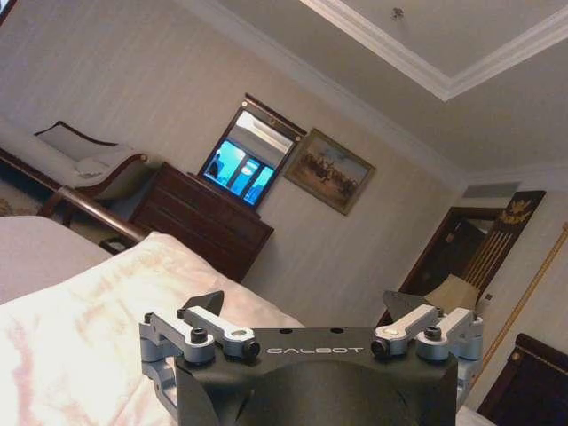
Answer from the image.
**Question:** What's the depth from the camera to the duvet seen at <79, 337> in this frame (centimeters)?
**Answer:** Estimated at 63.8 centimeters.

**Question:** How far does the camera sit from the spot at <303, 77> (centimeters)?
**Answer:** Depth: 362.7 centimeters.

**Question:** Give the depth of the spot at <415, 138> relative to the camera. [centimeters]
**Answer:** Depth: 375.6 centimeters.

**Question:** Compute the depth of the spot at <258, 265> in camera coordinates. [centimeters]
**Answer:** Roughly 371.5 centimeters from the viewpoint.

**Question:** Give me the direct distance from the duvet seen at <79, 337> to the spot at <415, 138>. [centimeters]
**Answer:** About 375.0 centimeters, straight-line.

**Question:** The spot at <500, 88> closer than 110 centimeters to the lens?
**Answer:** No

